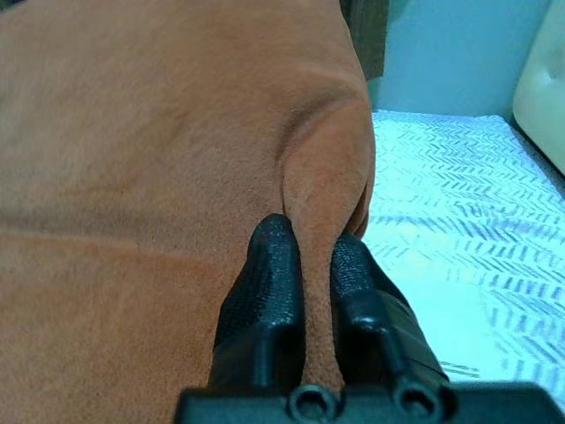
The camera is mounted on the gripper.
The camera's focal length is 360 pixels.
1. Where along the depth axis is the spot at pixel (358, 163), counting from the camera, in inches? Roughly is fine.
About 4 inches.
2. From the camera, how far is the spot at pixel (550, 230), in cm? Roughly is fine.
About 56 centimetres.
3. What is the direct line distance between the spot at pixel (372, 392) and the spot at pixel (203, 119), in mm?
About 93 millimetres.
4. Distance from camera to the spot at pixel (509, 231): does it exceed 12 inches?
Yes.
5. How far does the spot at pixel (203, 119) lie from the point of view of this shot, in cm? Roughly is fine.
About 12 centimetres.
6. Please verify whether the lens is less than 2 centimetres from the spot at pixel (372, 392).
No.
